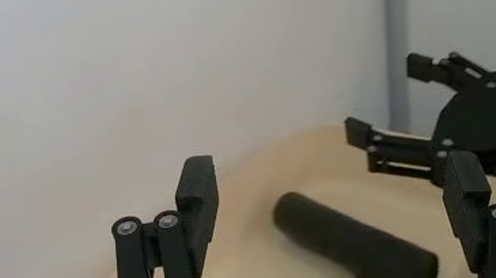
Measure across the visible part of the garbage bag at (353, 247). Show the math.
Real span ≈ 4.6 cm
Endpoints: (344, 269), (364, 223)
Span in the image = sqrt((364 - 344)^2 + (269 - 223)^2) = 50 px
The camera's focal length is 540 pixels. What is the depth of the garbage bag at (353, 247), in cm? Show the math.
Depth = focal length * real span / span in the image = 540 * 4.6 / 50 = 49.7 cm
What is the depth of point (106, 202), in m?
0.432
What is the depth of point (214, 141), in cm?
51.4
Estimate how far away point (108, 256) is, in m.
0.448
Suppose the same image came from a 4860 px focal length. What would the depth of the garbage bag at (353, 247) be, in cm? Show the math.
Depth = focal length * real span / span in the image = 4860 * 4.6 / 50 = 447.1 cm
